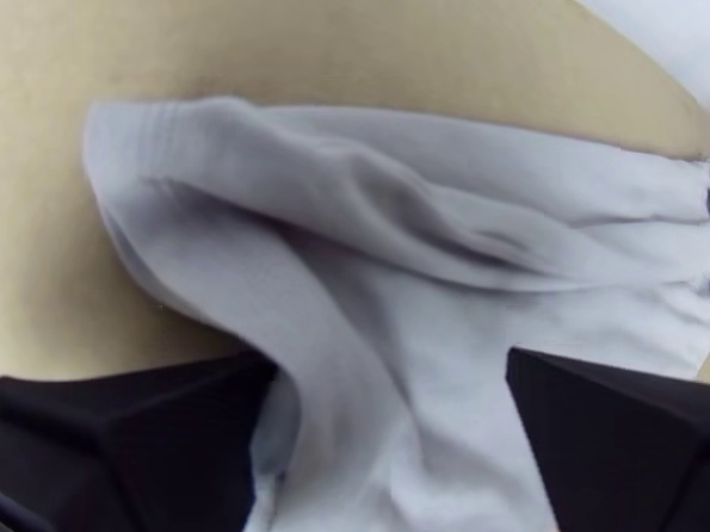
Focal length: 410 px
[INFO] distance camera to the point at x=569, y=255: 15.8 cm
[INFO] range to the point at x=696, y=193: 26.8 cm
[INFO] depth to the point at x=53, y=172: 8.4 cm
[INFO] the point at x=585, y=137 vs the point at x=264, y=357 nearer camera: the point at x=264, y=357
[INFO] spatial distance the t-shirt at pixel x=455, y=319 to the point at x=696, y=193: 31.1 cm
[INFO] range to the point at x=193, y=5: 10.4 cm
